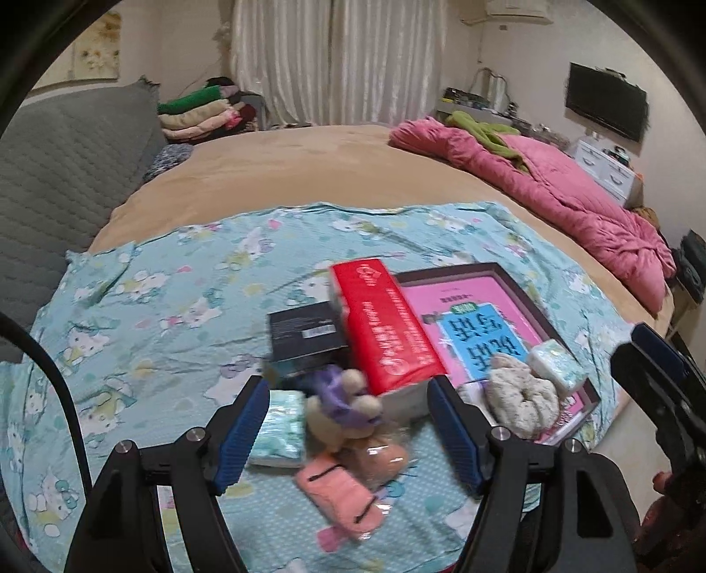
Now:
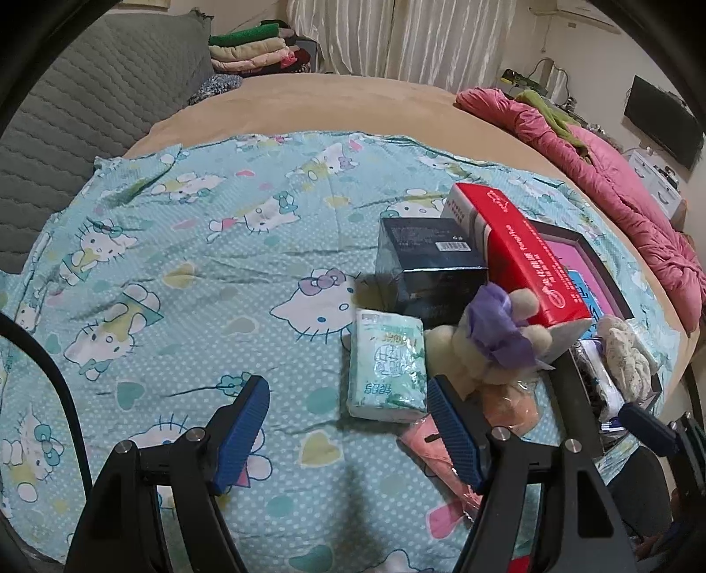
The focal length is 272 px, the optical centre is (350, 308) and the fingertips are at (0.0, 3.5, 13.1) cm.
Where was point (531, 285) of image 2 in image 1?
[370, 359]
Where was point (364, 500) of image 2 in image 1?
[267, 520]
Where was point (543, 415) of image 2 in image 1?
[424, 457]
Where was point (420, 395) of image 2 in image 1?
[294, 449]
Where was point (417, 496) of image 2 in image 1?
[306, 520]
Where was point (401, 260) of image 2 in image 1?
[273, 353]
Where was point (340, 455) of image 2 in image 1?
[253, 490]
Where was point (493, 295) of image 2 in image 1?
[324, 378]
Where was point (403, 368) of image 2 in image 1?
[281, 430]
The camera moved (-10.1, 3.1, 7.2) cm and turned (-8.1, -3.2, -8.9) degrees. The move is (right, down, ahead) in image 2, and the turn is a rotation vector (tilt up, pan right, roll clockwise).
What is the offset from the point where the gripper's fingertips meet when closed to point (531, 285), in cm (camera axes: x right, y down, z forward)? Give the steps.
Match in image 1: (370, 359)
Lens distortion: too large to triangulate
Estimated depth ≈ 15.9 cm
Right of the camera ≈ 12.7 cm
Down from the camera ≈ -1.6 cm
Offset = (right, down, depth) − fingertips = (12.7, -1.6, 15.9) − (0.0, 3.5, 13.1) = (12.7, -5.1, 2.8) cm
If I closed now, would that point be between the fingertips? no
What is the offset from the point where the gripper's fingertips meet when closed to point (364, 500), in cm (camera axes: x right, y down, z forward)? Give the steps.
Match in image 1: (267, 520)
Lens distortion: too large to triangulate
Estimated depth ≈ 14.3 cm
Right of the camera ≈ 0.9 cm
Down from the camera ≈ 12.4 cm
Offset = (right, down, depth) − fingertips = (0.9, 12.4, 14.3) − (0.0, 3.5, 13.1) = (0.9, 8.9, 1.2) cm
If I closed now, would that point be between the fingertips? no
